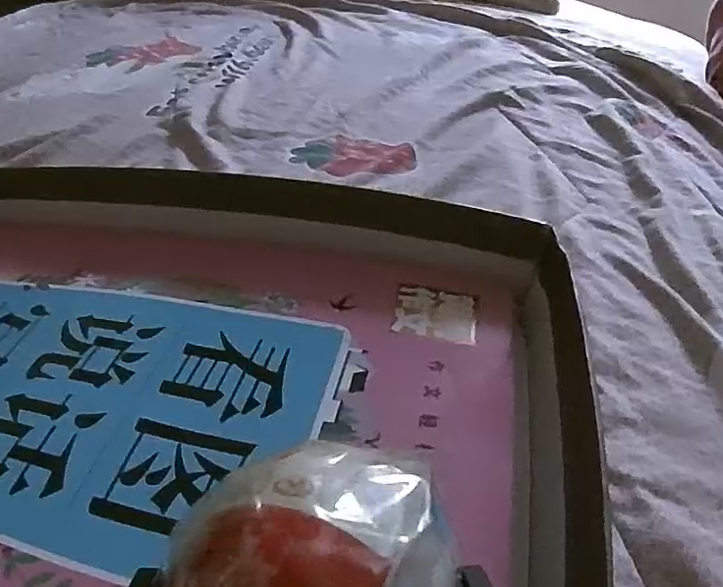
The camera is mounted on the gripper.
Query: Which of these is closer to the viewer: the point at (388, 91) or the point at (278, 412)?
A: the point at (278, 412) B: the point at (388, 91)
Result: A
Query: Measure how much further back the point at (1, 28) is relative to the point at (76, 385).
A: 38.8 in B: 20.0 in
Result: B
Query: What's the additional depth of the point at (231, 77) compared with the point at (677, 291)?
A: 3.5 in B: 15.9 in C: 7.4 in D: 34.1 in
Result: C
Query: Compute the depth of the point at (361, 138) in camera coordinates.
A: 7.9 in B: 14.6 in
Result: B
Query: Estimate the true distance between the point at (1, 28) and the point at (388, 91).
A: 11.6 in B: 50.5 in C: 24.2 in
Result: C
